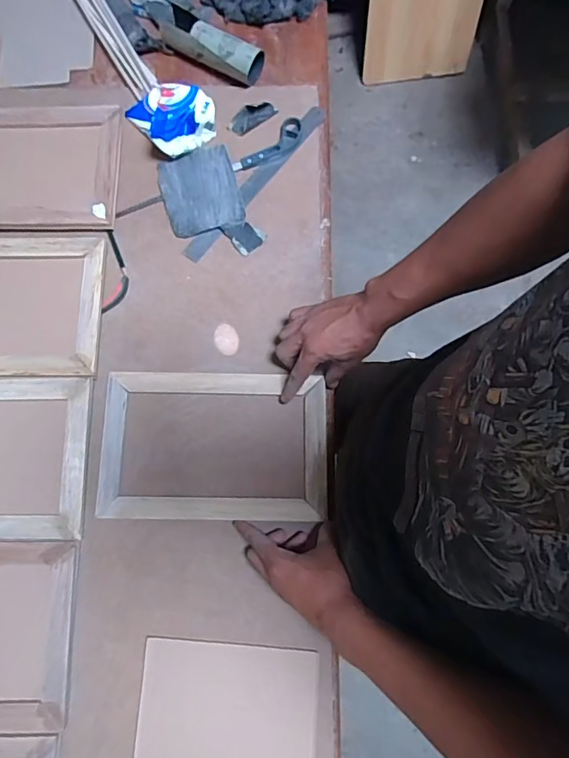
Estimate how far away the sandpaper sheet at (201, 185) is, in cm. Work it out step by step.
Opposite edges: (195, 149), (219, 228)
Actual size ≈ 12.5 cm
Size in the image = √((219 − 195)² + (228 − 149)²) = 83 px
Focal length ≈ 470 px
Depth = focal length × actual size ÷ size in the image = 470 × 12.5 ÷ 83 = 70.8 cm
